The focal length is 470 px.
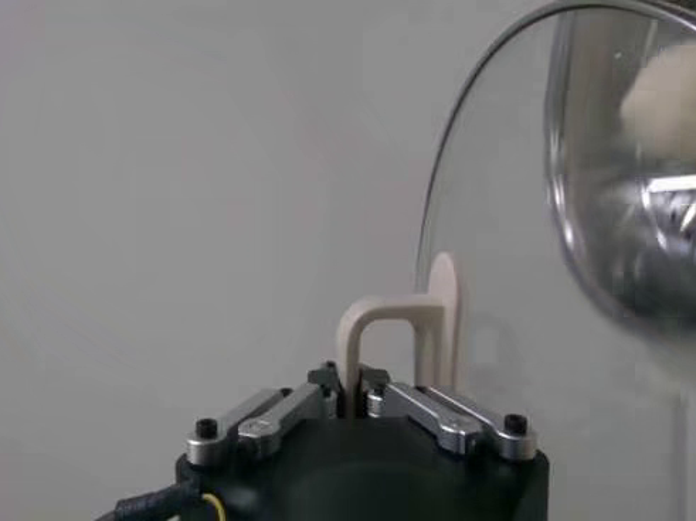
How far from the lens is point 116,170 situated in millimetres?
603

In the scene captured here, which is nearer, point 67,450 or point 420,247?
point 420,247

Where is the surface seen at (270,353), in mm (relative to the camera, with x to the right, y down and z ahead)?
(-102, 121, 599)

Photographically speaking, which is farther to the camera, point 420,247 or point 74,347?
point 74,347

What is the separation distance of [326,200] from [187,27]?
0.290m

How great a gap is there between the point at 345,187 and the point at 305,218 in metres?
0.063

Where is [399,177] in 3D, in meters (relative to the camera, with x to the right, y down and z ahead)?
(0.062, -0.102, 0.584)

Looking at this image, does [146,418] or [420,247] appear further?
[146,418]

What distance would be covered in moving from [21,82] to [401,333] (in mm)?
610

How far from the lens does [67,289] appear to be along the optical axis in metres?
0.612

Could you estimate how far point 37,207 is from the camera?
61.0cm

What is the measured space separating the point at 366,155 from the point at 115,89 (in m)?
0.345

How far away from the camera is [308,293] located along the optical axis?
1.949 ft

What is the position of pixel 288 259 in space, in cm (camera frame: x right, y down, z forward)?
(-7.7, -0.1, 59.4)

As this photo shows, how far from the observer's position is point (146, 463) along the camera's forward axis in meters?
0.614

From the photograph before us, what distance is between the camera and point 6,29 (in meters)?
0.603

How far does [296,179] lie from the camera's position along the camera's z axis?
0.590 m

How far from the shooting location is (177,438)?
0.612 m

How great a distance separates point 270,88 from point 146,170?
0.639 feet

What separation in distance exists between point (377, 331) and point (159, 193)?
33.8 cm

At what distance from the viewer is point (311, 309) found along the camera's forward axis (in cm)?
59.4
